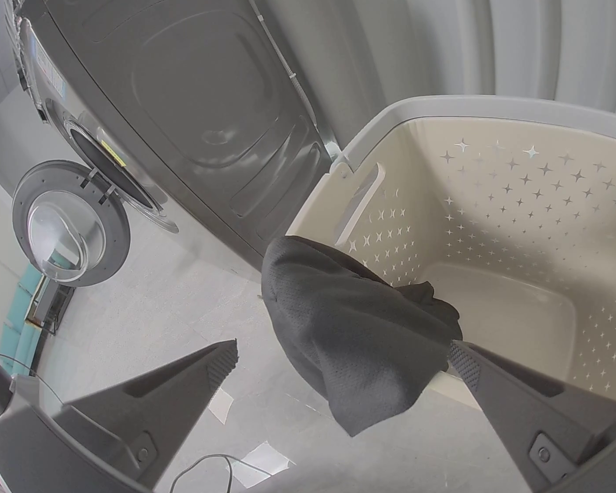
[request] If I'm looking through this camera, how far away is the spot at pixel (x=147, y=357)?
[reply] 769 millimeters
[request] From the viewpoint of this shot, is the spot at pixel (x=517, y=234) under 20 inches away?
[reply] yes
